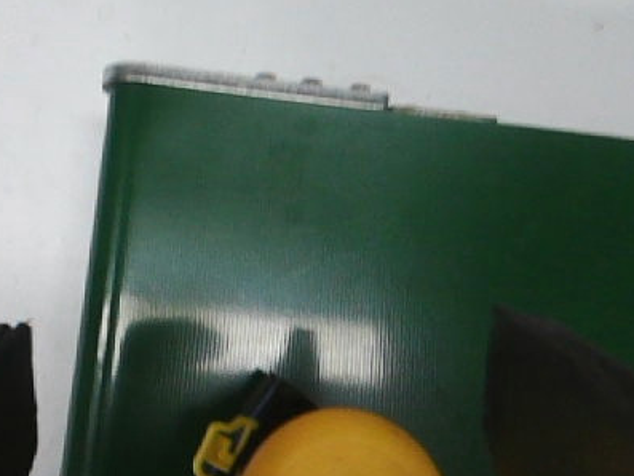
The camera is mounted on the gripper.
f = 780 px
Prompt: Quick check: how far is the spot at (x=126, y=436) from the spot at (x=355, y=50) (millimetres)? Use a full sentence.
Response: A straight line from the spot at (x=126, y=436) to the spot at (x=355, y=50) would be 169 mm long.

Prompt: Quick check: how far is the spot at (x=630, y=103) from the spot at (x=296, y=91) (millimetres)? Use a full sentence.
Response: A straight line from the spot at (x=630, y=103) to the spot at (x=296, y=91) would be 160 mm long.

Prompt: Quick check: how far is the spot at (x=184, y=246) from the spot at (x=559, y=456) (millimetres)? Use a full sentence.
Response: A straight line from the spot at (x=184, y=246) to the spot at (x=559, y=456) would be 130 mm long.

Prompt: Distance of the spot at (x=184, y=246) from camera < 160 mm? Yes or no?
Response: No.

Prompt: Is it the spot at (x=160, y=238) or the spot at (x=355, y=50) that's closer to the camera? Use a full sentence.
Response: Between the spot at (x=160, y=238) and the spot at (x=355, y=50), the one that comes first in depth is the spot at (x=160, y=238).

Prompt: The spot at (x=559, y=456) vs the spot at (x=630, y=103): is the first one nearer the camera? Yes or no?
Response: Yes.

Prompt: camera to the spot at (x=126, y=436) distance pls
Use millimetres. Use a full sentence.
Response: The camera is separated from the spot at (x=126, y=436) by 202 mm.

